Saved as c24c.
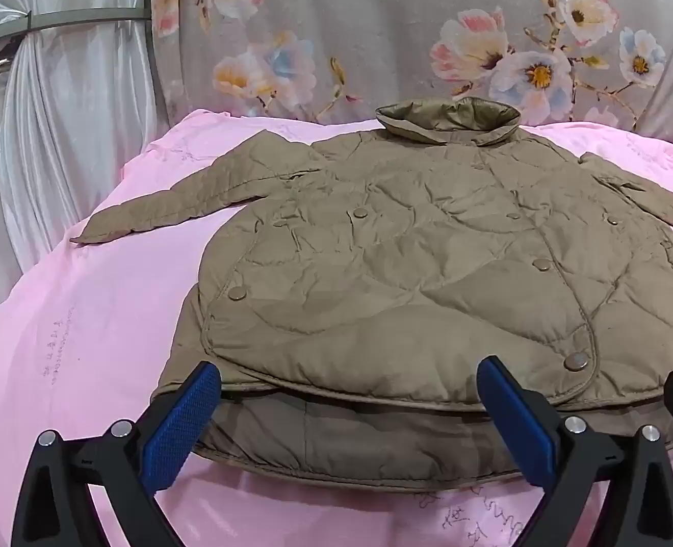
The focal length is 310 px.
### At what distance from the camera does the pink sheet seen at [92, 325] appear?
Approximately 0.244 m

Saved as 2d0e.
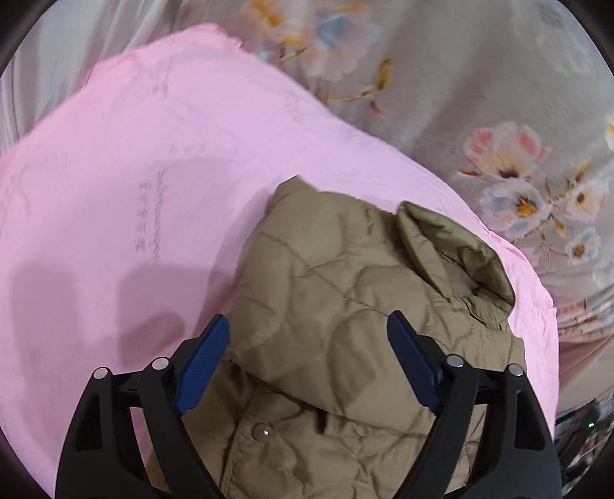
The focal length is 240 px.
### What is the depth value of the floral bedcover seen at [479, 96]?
Approximately 0.278 m

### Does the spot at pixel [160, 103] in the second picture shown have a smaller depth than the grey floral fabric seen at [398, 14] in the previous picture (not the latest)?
Yes

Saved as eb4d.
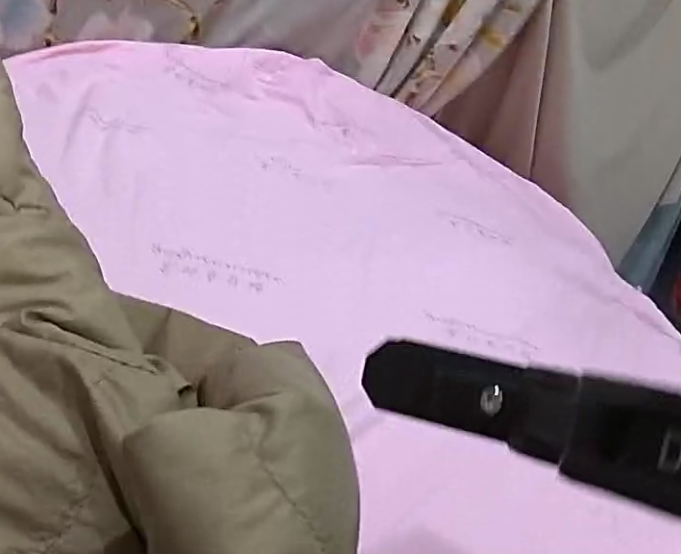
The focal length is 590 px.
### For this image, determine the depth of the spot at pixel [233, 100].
Approximately 0.769 m

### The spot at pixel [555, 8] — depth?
Approximately 0.887 m

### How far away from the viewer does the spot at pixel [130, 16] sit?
Approximately 0.731 m

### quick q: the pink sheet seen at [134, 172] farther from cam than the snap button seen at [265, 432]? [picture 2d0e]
Yes

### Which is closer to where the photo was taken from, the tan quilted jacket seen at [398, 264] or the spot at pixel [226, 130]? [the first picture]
The tan quilted jacket seen at [398, 264]

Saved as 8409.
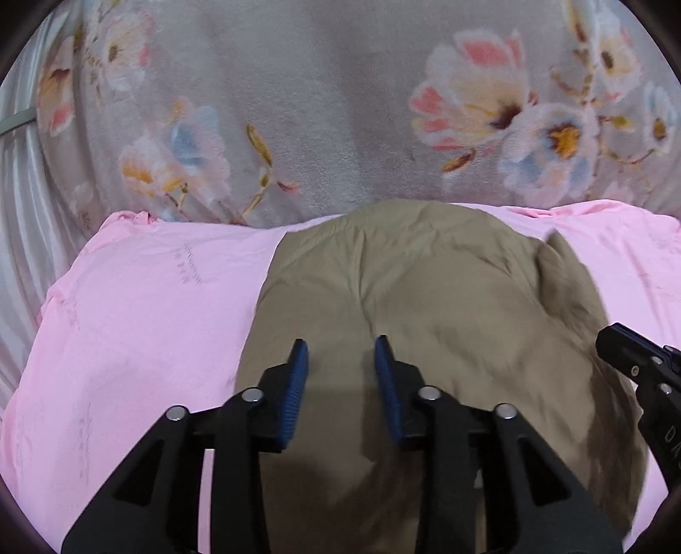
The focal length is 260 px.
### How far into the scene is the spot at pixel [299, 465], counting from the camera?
Approximately 0.086 m

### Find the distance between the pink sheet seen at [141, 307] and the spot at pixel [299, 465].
Approximately 0.287 m

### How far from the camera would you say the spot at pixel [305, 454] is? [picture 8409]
Approximately 0.089 m

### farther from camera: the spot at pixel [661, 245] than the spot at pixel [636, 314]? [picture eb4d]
Yes

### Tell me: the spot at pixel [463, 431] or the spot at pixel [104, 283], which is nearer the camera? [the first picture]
The spot at pixel [463, 431]

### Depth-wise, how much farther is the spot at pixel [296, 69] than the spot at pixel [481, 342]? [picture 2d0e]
Approximately 0.171 m

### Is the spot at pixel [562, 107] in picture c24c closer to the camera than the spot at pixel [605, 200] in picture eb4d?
Yes

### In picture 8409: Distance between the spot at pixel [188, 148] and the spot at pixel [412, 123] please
Approximately 0.335 m

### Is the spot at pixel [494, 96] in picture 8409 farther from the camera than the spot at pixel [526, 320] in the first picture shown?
Yes

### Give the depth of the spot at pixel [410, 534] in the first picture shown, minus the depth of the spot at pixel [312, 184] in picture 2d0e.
-0.163 m

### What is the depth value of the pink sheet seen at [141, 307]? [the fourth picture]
Approximately 0.253 m

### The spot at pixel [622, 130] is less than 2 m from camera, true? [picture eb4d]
Yes

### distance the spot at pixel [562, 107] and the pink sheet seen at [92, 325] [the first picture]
Approximately 0.954 m

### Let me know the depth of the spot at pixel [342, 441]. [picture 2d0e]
Approximately 0.111 m

